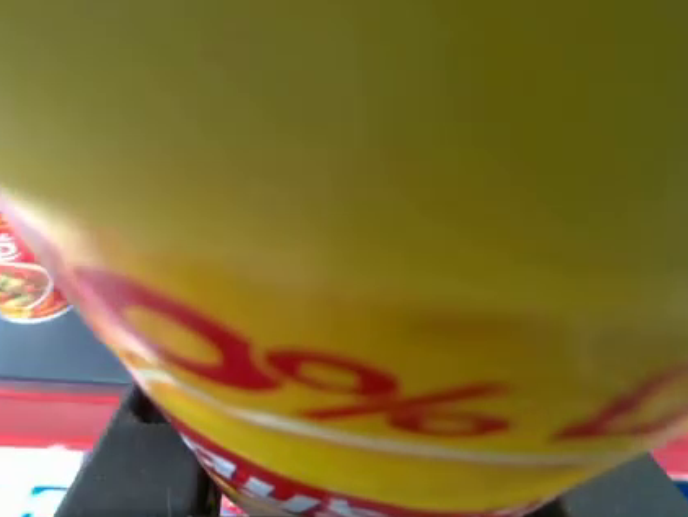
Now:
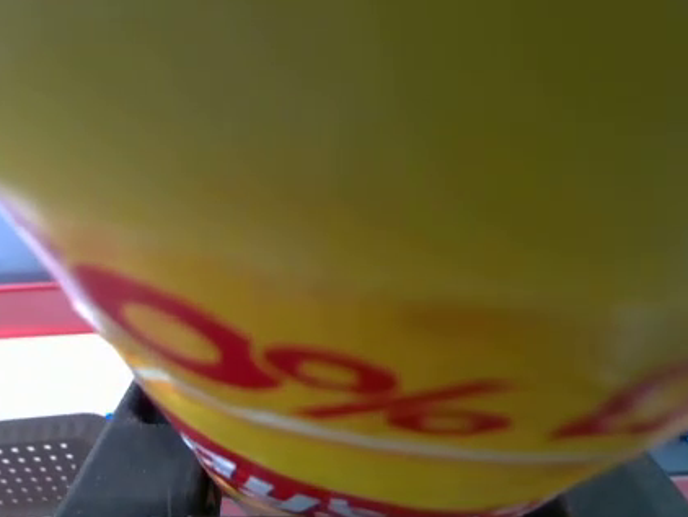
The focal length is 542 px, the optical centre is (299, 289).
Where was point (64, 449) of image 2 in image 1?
out of view
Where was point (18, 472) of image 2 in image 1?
out of view
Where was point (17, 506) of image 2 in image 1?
out of view
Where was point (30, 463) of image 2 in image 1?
out of view
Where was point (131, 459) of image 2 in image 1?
on the gripper
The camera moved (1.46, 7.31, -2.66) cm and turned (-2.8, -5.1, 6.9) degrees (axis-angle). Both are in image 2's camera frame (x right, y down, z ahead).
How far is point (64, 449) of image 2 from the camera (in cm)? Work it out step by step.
Match in image 1: out of view, so can't triangulate
Depth: about 33.1 cm
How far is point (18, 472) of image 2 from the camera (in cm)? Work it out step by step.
Match in image 1: out of view, so can't triangulate
Depth: about 34.3 cm
